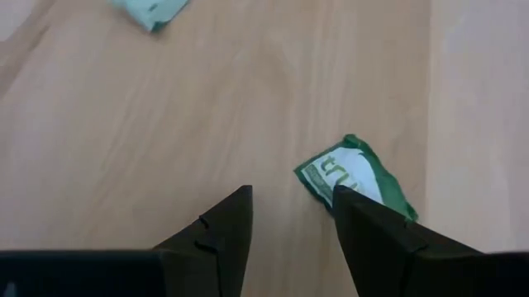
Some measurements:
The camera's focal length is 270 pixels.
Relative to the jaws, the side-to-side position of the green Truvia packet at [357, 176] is 1.1 in right.
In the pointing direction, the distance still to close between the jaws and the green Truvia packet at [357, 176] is 0.3 in.
